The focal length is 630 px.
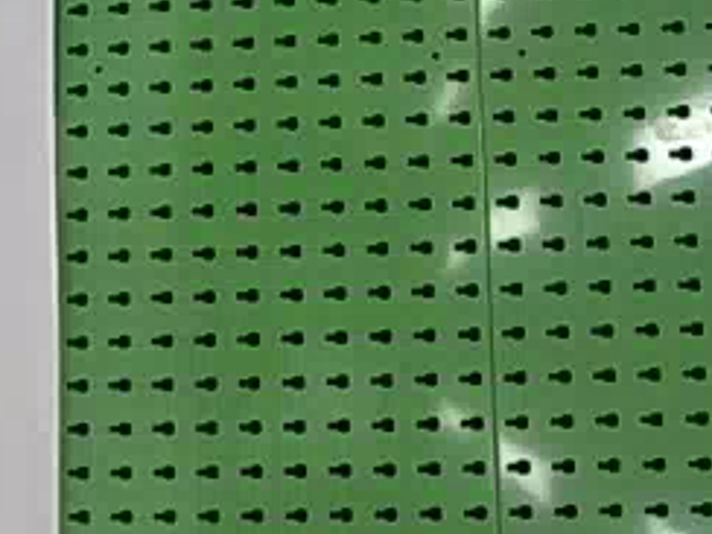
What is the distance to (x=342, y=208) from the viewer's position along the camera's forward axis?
2.511ft

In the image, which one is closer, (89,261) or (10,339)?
(10,339)

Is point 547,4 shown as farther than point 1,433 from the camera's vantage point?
Yes

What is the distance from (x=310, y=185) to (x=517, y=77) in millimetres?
281

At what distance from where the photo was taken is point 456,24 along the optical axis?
792mm

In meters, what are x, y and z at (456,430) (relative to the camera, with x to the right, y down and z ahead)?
(0.114, 0.190, 0.745)

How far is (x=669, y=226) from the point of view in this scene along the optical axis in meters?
0.789

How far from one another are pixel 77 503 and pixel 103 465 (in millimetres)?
54

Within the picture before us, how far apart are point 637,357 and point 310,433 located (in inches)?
15.30

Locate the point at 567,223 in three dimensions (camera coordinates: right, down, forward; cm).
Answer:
(24.5, -5.1, 78.0)

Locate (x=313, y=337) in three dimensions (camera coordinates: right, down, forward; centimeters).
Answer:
(-5.2, 8.3, 74.2)

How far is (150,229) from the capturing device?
73.8 cm

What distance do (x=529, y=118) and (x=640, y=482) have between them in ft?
1.452

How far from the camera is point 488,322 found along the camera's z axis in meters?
0.761

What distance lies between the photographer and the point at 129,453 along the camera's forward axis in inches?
27.96

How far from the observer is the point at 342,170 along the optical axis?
0.764 metres

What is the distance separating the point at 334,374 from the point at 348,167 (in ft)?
0.811

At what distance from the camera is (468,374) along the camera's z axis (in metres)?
0.753

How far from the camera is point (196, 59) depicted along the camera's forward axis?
0.762 metres

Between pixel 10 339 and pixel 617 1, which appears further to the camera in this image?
pixel 617 1

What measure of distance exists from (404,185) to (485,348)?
0.215 m

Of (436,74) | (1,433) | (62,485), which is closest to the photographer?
(1,433)

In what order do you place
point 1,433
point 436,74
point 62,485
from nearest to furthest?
1. point 1,433
2. point 62,485
3. point 436,74
